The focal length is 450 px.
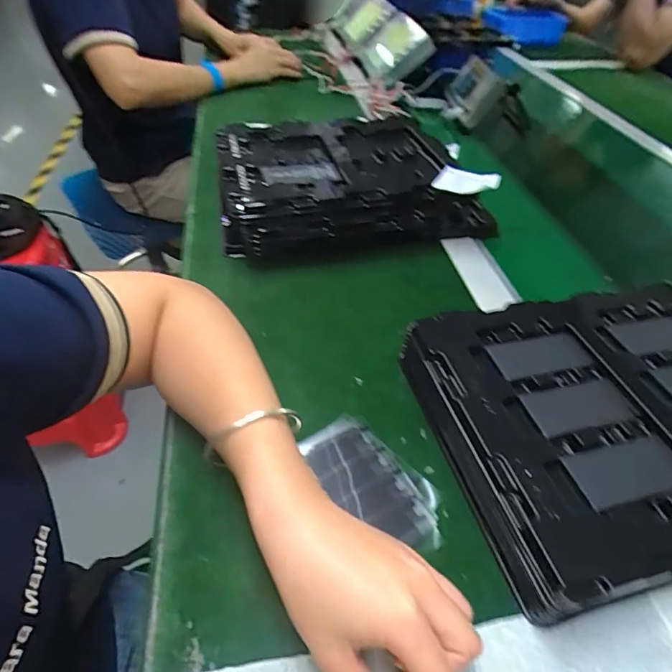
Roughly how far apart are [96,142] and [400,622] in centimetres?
95.2

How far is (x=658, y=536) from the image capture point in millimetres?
256

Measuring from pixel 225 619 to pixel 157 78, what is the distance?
78.9cm

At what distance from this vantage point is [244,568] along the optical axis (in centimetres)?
27.8

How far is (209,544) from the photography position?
0.942 feet

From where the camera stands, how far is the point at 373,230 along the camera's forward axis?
485 mm

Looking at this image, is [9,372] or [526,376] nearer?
[9,372]

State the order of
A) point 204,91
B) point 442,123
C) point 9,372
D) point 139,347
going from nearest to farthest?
point 9,372
point 139,347
point 204,91
point 442,123

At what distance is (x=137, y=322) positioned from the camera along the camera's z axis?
1.031ft

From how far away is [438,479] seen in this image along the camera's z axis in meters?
0.329

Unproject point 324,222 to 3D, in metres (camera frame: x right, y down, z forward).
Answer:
(-0.012, -0.117, 0.466)

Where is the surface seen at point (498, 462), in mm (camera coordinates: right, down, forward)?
(103, 80, 285)

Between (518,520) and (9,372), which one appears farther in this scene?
(518,520)

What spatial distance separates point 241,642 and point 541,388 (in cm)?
25.8

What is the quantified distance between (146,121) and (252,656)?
939mm

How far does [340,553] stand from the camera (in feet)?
0.741

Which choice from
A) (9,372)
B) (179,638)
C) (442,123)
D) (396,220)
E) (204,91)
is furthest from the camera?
(442,123)

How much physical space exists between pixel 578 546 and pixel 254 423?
0.197m

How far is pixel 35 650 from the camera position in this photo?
8.92 inches

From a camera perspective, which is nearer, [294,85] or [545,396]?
[545,396]

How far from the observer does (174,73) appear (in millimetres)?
744

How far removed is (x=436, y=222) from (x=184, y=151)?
660mm

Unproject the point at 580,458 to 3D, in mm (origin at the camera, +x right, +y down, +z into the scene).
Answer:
(160, 80, 295)
